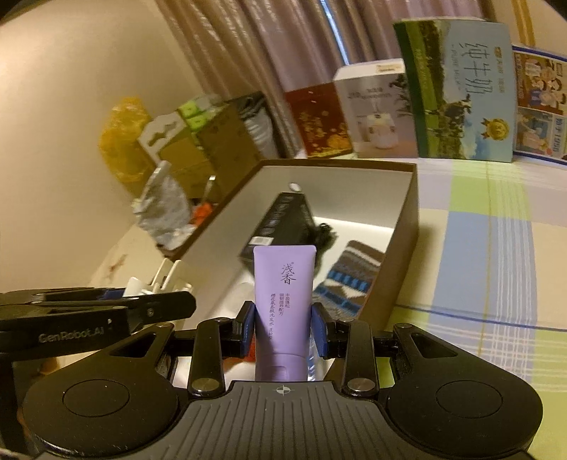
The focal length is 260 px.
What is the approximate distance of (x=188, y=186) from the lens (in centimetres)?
115.6

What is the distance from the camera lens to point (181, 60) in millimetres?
1429

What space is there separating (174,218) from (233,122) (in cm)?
55.8

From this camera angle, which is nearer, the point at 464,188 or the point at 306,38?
the point at 464,188

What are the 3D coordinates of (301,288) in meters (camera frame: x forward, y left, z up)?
(0.131, -0.009, -0.022)

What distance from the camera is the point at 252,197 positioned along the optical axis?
41.2 cm

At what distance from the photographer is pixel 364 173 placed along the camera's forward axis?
0.32m

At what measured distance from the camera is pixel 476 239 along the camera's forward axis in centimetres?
29.9

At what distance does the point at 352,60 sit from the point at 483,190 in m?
1.10

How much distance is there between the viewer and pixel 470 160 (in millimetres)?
399

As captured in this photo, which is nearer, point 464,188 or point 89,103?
point 464,188

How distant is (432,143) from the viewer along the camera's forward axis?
0.42 metres

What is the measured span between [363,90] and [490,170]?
0.28 meters

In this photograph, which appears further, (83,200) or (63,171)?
(83,200)

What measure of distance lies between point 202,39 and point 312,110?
146.6 centimetres

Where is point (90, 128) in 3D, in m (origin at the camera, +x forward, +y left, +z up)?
(1.120, 1.102, 0.669)

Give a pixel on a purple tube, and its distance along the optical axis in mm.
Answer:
[284, 300], 130 mm

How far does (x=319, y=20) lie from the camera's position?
0.96m
